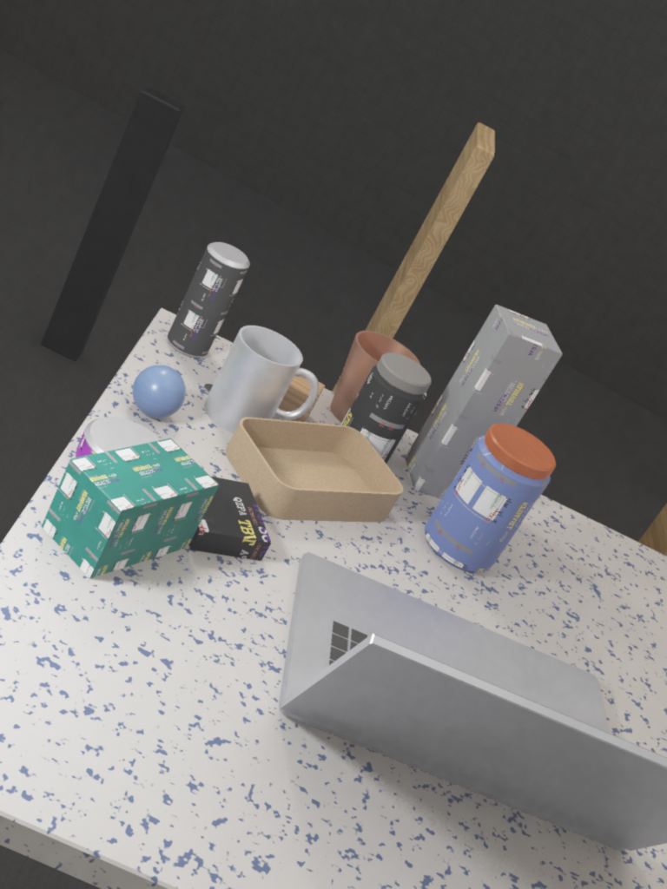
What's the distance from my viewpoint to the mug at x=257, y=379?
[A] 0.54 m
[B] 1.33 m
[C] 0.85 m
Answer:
[B] 1.33 m
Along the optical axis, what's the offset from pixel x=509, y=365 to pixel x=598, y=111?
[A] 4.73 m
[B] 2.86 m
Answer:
[B] 2.86 m
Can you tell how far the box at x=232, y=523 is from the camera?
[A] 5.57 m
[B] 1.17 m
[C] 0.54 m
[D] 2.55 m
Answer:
[B] 1.17 m
